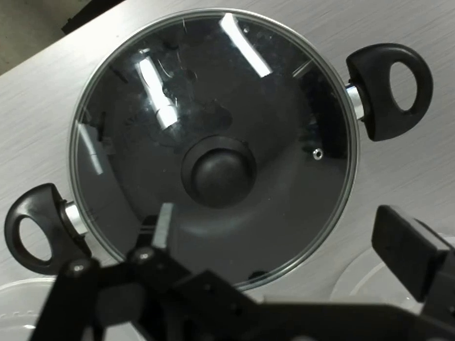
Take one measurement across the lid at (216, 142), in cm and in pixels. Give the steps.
Physical size ≈ 24.7 cm
Endpoints: (76, 110), (353, 175)
Apparent size = √((353 - 76)² + (175 - 110)²) = 285 px
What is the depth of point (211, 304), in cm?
8.6
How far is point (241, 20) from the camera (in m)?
0.277
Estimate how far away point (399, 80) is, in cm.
41.0
